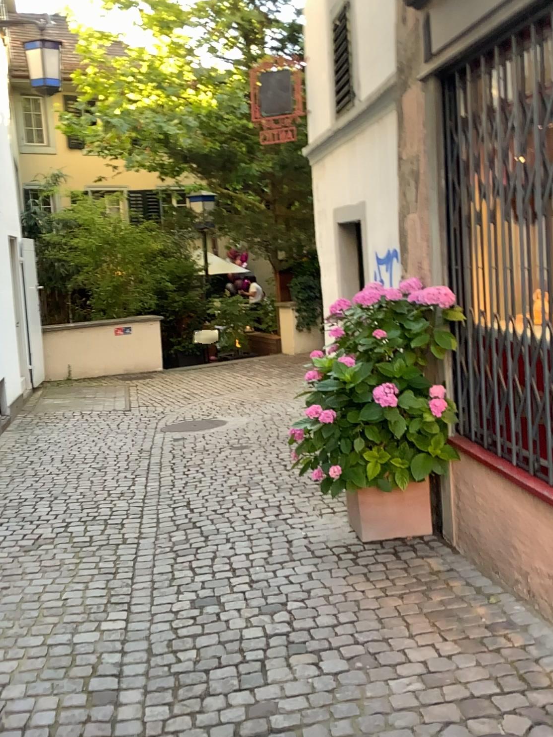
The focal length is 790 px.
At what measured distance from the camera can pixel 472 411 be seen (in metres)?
3.62

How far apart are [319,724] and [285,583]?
118 centimetres

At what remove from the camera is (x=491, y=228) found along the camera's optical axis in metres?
3.26

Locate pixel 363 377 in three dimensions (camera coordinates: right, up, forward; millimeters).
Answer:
(424, -43, 3848)

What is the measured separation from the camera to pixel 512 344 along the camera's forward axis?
3.19 meters

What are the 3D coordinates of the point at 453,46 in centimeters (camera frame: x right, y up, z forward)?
(73, 132, 318)

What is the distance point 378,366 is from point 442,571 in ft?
3.21

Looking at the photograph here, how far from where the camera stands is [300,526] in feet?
14.5

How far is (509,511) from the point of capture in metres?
3.27

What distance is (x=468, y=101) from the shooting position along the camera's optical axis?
11.1 ft

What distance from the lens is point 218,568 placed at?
3.89 meters

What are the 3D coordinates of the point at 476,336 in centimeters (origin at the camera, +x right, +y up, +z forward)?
(89, 14, 353)

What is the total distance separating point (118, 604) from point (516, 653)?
66.5 inches

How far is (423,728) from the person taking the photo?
2373 millimetres

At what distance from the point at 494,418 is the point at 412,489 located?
2.42 ft

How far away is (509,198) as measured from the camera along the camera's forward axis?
3.06m
